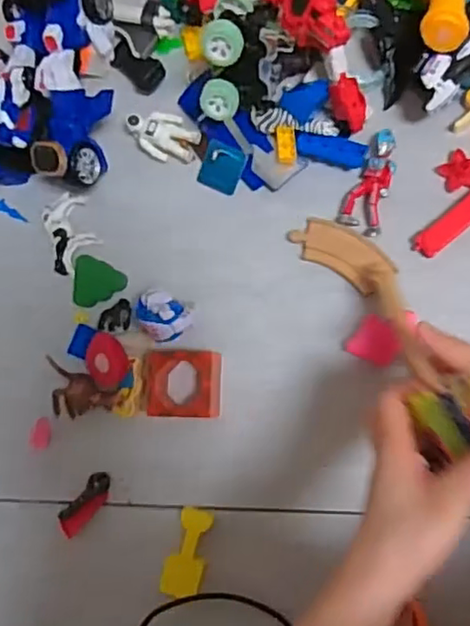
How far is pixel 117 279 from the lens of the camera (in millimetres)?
602

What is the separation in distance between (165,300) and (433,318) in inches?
9.50

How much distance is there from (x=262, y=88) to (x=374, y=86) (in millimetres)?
113

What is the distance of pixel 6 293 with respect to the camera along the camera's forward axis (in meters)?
0.627

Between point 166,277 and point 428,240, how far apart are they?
255 mm

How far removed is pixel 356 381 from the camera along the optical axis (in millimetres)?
527

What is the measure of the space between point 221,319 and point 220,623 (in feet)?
0.973

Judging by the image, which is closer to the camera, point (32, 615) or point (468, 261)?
point (468, 261)

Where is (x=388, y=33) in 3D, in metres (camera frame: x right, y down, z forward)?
(0.146, -0.258, 0.541)

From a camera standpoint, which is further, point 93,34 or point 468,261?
point 93,34

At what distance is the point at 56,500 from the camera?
597 millimetres

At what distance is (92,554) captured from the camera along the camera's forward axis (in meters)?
0.578

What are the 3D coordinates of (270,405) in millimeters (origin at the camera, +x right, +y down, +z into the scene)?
(37, 87, 548)

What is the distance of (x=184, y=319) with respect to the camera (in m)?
0.518

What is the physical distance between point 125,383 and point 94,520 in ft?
0.448

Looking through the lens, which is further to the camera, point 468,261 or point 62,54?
point 62,54

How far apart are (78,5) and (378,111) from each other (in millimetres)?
294

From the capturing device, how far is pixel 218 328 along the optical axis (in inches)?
22.45

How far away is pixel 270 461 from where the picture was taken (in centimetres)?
54.1

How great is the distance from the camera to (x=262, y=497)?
21.23 inches

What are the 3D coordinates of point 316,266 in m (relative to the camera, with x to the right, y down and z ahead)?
(0.080, -0.042, 0.546)
